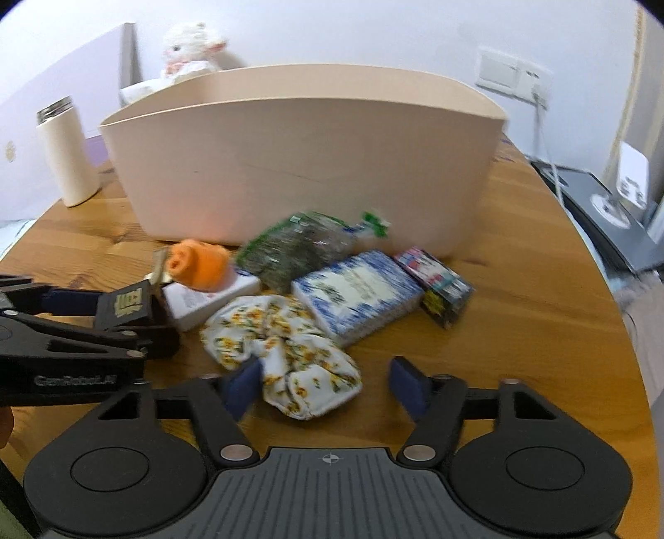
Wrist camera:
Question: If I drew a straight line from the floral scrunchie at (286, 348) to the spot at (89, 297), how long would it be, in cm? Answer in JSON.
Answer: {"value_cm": 14.4}

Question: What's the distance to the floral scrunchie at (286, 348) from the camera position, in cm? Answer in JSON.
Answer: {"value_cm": 15.2}

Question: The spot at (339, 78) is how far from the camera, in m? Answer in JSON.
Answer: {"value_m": 0.285}

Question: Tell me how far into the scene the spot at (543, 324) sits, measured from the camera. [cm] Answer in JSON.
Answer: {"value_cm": 18.7}

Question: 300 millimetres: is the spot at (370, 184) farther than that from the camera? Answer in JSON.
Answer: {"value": false}

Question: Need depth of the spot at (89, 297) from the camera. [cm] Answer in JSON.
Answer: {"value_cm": 16.5}

